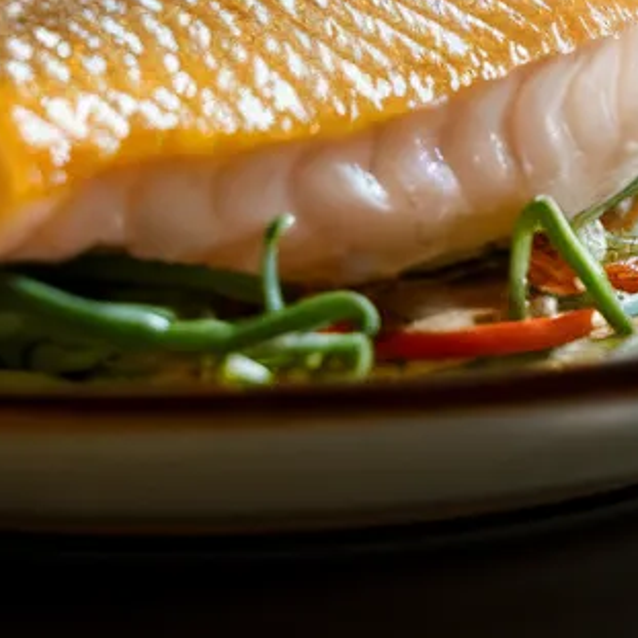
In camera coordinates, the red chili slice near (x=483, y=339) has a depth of 52.7cm.
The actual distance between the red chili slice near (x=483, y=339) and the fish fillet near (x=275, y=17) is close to 4.9cm.
